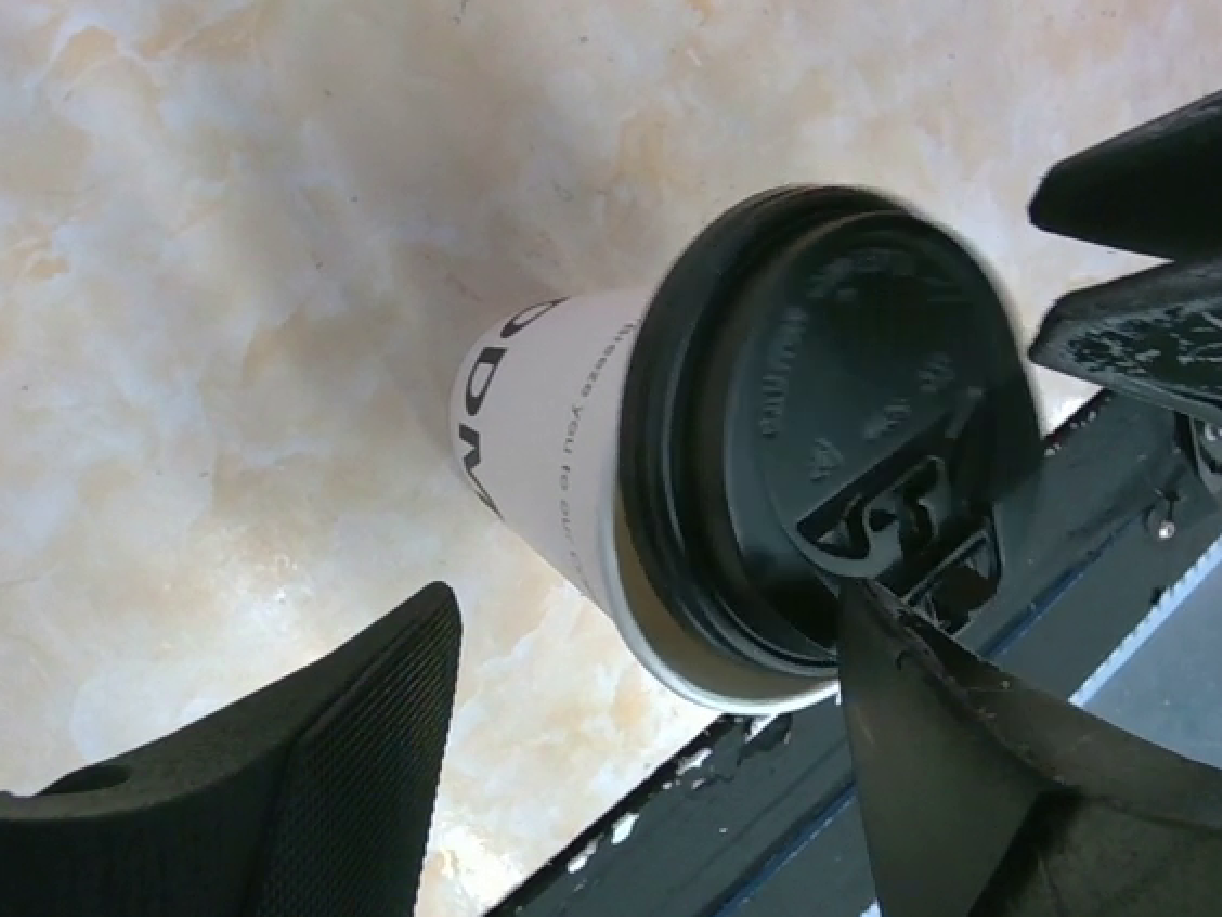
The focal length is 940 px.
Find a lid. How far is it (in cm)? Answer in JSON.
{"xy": [826, 417], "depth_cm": 15.3}
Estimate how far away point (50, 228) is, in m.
0.197
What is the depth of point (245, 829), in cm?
7.0
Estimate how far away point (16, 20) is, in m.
0.188
